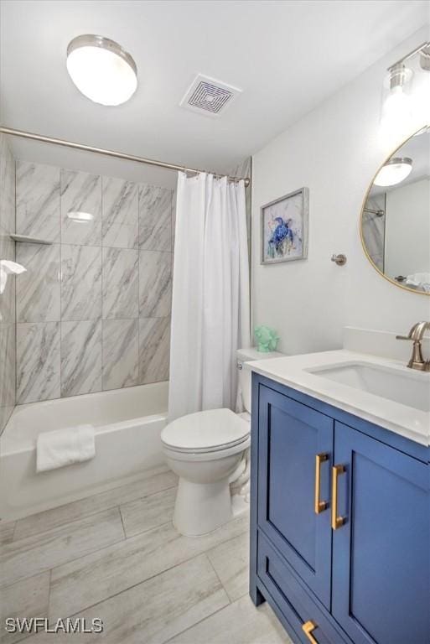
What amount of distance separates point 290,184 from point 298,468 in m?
1.58

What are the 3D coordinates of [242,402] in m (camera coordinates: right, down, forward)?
(0.18, 0.53, 1.87)

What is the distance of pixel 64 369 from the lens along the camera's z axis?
7.68 ft

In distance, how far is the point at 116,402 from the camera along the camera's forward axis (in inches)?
97.5

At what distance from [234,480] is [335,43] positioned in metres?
2.24

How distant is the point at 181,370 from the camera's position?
1.94m

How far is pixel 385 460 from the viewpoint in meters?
0.62

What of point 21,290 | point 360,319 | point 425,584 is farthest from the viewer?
point 21,290

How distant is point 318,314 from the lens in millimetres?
1602

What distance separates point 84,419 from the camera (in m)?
2.34

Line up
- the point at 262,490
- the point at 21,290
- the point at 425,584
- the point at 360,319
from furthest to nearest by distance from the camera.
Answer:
the point at 21,290
the point at 360,319
the point at 262,490
the point at 425,584

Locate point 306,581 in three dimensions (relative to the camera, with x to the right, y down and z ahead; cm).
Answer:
(27, 77, 85)

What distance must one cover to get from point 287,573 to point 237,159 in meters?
2.39

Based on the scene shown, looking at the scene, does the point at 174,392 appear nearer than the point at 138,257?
Yes

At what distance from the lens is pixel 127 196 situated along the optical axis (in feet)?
8.29

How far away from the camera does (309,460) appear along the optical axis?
2.69 feet

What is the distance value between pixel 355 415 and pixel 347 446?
93 millimetres

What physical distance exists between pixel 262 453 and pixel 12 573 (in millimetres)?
1235

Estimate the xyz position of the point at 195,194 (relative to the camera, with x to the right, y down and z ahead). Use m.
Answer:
(-0.13, -0.87, 1.94)

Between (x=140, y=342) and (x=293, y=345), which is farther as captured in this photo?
(x=140, y=342)

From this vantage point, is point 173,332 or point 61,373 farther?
point 61,373

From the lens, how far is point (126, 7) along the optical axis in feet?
3.32

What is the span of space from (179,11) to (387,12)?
75 centimetres
